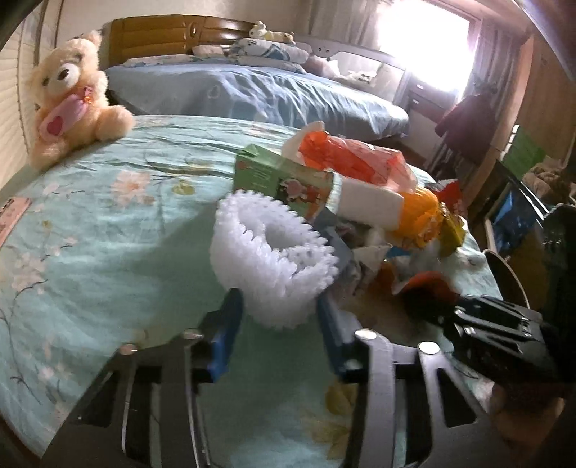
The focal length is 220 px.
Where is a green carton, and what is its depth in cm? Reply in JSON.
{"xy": [262, 171], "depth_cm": 17.7}
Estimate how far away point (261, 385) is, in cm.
10.2
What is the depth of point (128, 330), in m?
0.10
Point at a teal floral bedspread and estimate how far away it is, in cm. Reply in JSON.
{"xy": [104, 264], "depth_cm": 12.8}
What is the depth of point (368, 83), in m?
1.53
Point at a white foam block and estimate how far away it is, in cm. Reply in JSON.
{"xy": [367, 203], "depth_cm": 14.8}
